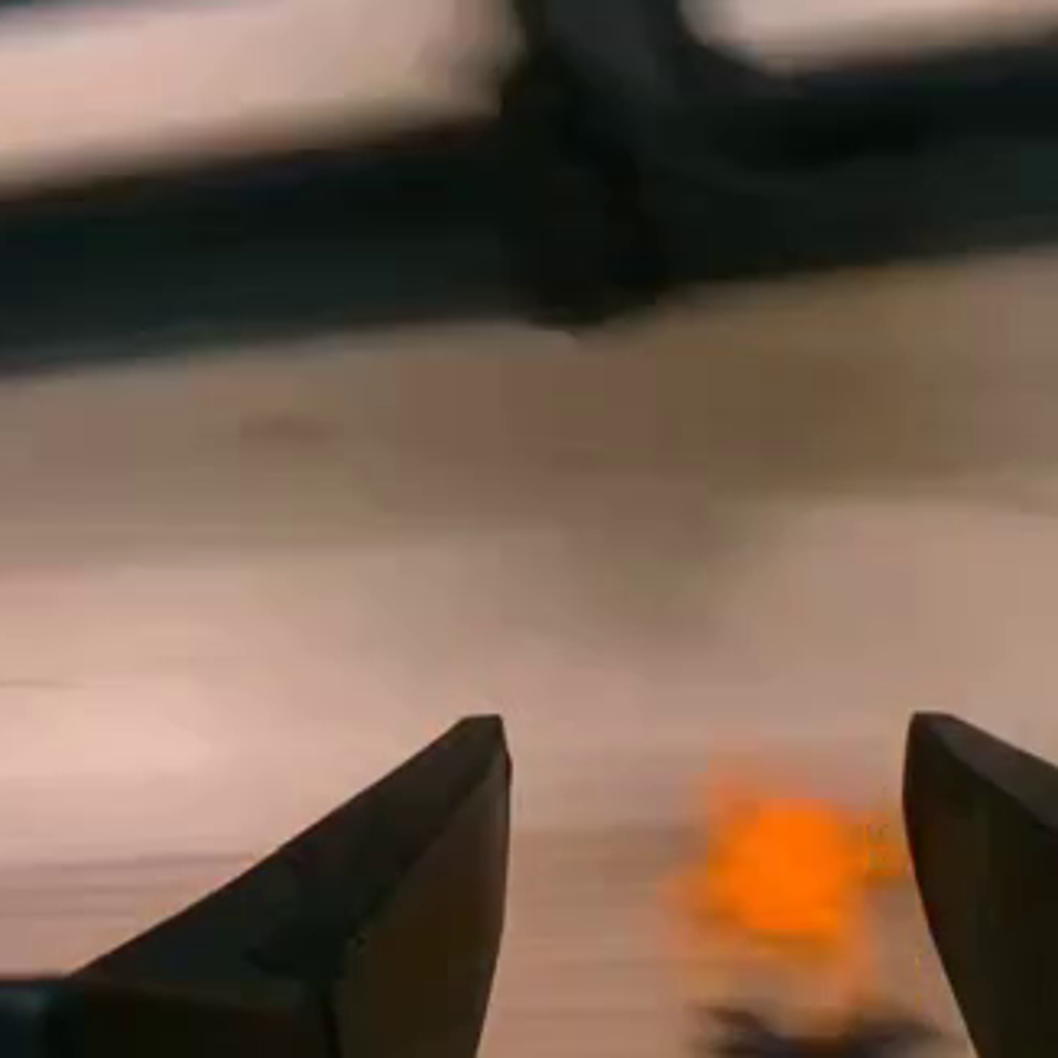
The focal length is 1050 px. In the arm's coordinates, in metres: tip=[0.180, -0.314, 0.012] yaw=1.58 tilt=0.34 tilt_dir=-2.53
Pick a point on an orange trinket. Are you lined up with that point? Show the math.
Orange trinket: pixel (790, 868)
Going straight down, the gripper lands at: (738, 724)
Error right in the image ≈ 0.007 m
Error up in the image ≈ -0.016 m
Image right, in the arm's axes = (cos(yaw), sin(yaw)) = (cos(1.58), sin(1.58)) = (-0.009, 1.000)
Image up, in the arm's axes = (-sin(yaw), cos(yaw)) = (-1.000, -0.009)
Move = error right × image right + error up × image up = 0.007 × (-0.009, 1.000) + (-0.016) × (-1.000, -0.009) = (0.016, 0.007) m
Goal = tip + move = (0.180, -0.314) + (0.016, 0.007) = (0.196, -0.307) m
Distance to move = √(0.016² + 0.007²) = 0.017 m
Lined up (within 0.02 m)? 0.017 < 0.02, so yes
